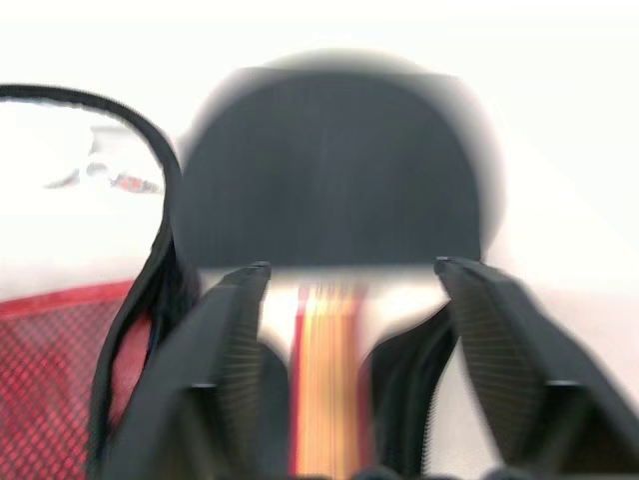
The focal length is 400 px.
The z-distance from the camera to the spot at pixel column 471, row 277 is 9 centimetres.
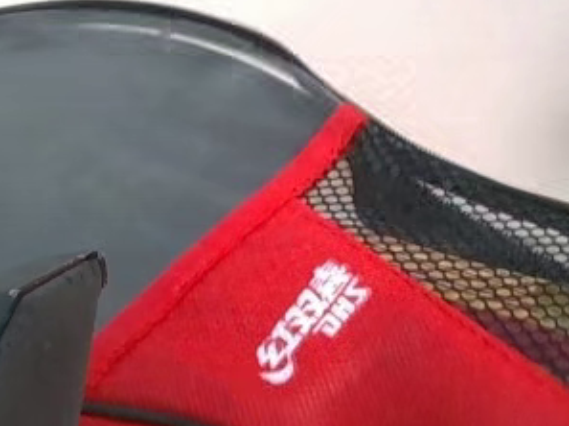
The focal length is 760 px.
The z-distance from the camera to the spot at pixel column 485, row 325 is 19 centimetres.
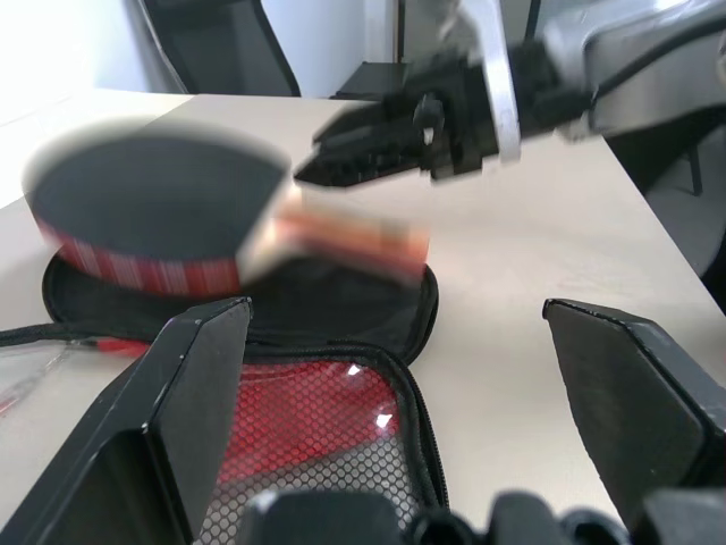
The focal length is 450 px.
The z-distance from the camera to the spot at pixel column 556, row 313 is 10 centimetres.
